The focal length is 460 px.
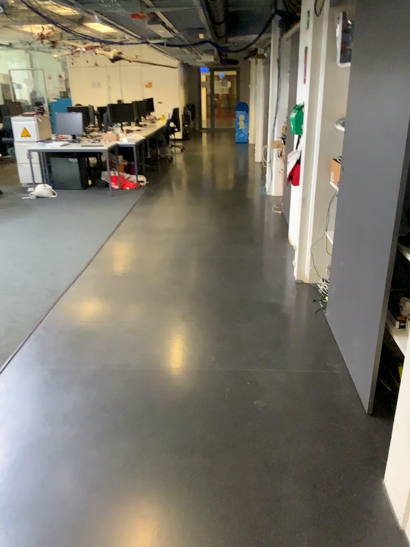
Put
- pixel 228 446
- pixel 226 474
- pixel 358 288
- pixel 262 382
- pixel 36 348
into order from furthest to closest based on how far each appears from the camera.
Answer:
pixel 36 348, pixel 262 382, pixel 358 288, pixel 228 446, pixel 226 474

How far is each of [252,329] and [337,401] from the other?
86 centimetres

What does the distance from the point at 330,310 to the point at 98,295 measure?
1.81 meters

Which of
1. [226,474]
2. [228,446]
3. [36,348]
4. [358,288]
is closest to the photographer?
[226,474]

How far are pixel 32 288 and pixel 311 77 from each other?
275 centimetres

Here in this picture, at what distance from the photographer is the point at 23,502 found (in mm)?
1827

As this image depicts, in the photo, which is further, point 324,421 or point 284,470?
point 324,421

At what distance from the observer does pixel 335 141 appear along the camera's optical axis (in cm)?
288

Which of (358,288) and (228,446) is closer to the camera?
(228,446)

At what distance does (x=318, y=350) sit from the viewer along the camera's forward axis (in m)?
2.81

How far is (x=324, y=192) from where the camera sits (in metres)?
3.22

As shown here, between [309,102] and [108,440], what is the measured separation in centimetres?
269

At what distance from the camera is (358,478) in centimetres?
190

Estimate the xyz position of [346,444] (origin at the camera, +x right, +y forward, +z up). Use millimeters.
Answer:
(650, 2086, -810)

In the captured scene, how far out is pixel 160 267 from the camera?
165 inches

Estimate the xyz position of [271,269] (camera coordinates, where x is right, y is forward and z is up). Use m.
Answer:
(0.60, 4.07, -0.02)

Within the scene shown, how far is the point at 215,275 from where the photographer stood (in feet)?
13.0

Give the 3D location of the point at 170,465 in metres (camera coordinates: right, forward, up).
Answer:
(-0.15, 2.00, -0.87)

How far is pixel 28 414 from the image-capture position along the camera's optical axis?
2.32 m

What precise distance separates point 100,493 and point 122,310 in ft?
5.49

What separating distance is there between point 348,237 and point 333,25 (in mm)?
1370

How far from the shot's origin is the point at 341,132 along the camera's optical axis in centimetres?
267

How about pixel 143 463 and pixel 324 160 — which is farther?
pixel 324 160
